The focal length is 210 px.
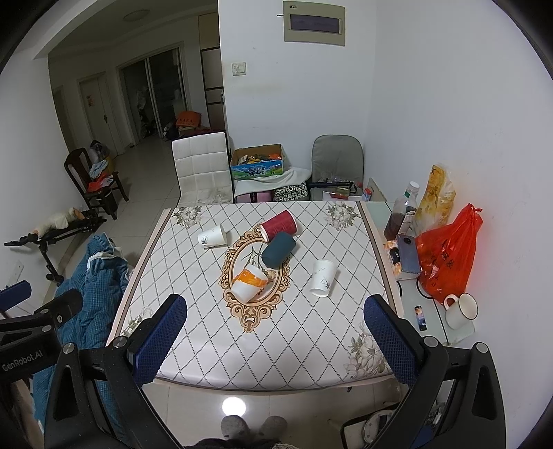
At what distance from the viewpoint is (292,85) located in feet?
3.71

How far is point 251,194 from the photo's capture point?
1407 mm

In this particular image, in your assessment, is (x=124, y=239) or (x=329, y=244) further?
(x=124, y=239)

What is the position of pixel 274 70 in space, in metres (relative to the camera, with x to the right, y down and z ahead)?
(-0.010, -1.036, 1.059)

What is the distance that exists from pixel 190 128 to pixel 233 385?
415.9 cm

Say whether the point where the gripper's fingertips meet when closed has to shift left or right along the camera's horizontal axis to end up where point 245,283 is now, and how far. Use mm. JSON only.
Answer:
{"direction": "left", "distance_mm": 80}

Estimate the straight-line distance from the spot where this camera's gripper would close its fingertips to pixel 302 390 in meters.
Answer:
0.45

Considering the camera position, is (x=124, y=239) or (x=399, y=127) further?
(x=124, y=239)

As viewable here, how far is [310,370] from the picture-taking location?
0.44 metres

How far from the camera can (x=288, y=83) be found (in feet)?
3.69

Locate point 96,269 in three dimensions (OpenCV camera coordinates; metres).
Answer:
(-0.962, 0.186, 0.830)

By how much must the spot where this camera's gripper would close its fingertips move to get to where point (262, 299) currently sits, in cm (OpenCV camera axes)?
(-4.0, 14.9, 46.0)

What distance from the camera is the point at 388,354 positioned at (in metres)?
0.08

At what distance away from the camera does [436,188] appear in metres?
0.60

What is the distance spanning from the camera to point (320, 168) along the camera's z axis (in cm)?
147.6

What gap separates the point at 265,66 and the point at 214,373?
1527mm

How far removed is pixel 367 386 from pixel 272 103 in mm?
1852

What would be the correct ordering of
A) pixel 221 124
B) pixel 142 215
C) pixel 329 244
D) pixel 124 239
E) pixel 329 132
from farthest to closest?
pixel 221 124 → pixel 142 215 → pixel 124 239 → pixel 329 132 → pixel 329 244

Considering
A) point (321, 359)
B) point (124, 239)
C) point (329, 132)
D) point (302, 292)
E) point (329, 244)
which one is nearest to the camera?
point (321, 359)

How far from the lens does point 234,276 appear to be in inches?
25.47

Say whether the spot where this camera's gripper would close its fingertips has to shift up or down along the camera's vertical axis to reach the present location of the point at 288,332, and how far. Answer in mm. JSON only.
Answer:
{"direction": "down", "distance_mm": 221}

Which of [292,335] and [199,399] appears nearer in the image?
[292,335]

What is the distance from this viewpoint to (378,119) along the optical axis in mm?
1094

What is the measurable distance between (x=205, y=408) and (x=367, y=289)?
1076 mm

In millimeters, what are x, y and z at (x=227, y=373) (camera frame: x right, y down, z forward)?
(-118, 343, 436)

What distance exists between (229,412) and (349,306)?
93.5 centimetres

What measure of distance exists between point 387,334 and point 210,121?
4331mm
